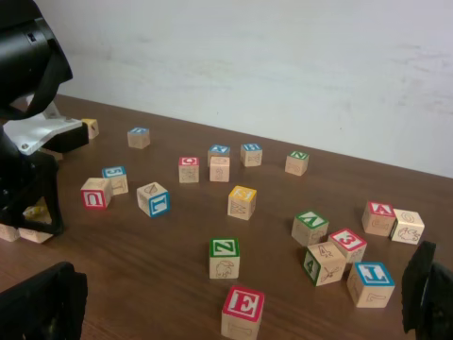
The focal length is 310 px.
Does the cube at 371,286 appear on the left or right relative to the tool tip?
Right.
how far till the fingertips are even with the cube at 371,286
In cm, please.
14.1 cm.
